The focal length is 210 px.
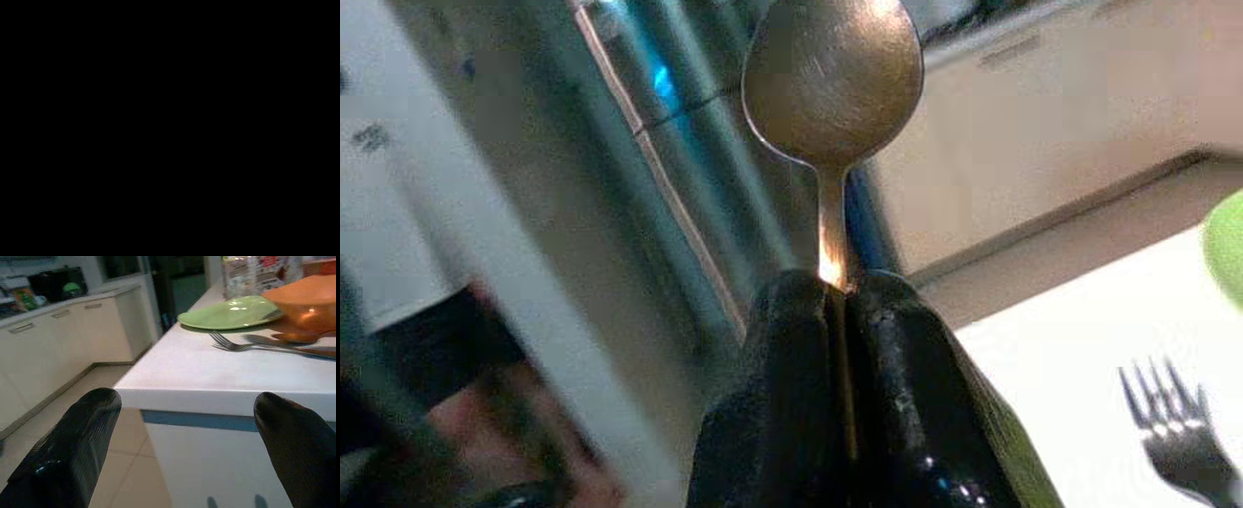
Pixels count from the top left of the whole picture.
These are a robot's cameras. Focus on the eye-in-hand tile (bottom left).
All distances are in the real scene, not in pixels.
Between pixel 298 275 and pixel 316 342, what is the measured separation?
0.953 ft

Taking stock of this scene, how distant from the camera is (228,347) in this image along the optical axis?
33.0 centimetres

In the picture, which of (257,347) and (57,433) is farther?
(257,347)

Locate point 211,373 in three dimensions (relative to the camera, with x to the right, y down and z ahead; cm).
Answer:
(5.6, -1.1, 27.9)

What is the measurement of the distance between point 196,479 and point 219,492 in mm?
45

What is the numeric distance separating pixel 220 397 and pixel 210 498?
0.242 metres

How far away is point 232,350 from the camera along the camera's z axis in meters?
0.323

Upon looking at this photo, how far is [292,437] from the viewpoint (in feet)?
0.236

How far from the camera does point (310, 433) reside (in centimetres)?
6.6

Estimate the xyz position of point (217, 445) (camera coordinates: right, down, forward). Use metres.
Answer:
(0.069, 0.092, 0.305)

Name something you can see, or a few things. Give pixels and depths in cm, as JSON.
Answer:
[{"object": "orange-handled utensil", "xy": [315, 351], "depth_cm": 26.5}]

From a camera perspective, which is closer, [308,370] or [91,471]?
[91,471]

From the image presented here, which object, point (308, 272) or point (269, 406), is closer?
point (269, 406)

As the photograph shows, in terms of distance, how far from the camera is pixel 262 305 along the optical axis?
485 mm

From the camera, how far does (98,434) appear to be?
2.94 inches

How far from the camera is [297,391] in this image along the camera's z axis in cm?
21.2

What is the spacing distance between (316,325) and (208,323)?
205 mm

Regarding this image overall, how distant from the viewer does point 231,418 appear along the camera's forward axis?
10.58 inches
